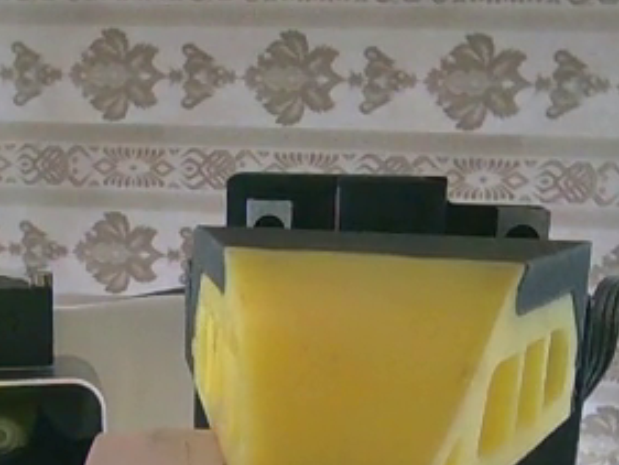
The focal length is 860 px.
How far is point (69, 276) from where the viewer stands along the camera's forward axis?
2.312 feet

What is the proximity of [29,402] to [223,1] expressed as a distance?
54.7cm

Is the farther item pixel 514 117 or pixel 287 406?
pixel 514 117

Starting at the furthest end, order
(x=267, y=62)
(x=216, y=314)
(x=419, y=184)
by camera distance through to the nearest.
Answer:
(x=267, y=62)
(x=419, y=184)
(x=216, y=314)

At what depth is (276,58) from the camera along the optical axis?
673 mm

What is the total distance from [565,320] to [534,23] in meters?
0.59

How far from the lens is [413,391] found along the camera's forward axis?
0.09 meters

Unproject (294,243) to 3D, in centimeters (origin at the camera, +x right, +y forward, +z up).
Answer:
(-0.2, 11.4, -0.2)

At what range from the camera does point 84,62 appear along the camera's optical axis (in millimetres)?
670

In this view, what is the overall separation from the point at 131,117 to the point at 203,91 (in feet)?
0.20

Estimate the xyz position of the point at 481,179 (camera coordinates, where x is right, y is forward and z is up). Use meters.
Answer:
(0.127, 0.692, 0.038)

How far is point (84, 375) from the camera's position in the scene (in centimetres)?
16.3

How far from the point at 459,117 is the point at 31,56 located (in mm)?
330

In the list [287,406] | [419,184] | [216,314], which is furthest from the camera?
[419,184]

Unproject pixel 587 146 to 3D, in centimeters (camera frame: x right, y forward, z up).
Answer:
(20.2, 68.8, 6.1)

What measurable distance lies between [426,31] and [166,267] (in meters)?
0.27

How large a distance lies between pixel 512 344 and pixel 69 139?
62.9cm

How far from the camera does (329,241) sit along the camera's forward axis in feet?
0.39

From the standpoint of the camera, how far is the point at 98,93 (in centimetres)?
67.5

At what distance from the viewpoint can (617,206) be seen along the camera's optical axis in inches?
27.42

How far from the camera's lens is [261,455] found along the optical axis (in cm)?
8.5

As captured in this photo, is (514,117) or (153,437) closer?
(153,437)

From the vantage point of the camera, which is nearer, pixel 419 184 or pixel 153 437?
pixel 153 437
